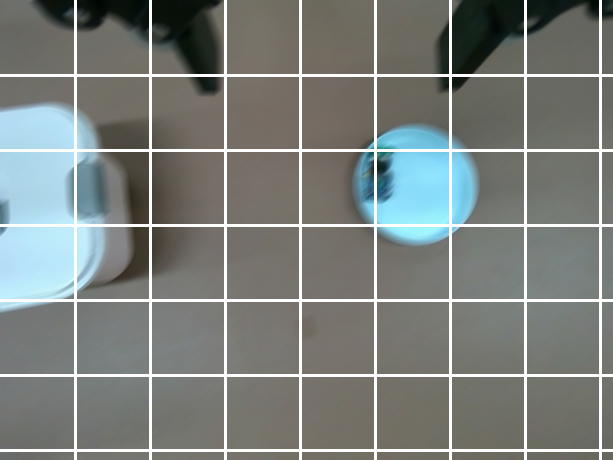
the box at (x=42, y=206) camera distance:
42 centimetres
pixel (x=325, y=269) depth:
57 centimetres
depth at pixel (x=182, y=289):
56 centimetres
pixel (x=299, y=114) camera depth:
60 centimetres
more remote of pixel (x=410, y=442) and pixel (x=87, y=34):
pixel (x=87, y=34)
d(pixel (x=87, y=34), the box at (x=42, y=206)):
36 centimetres
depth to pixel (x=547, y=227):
58 centimetres
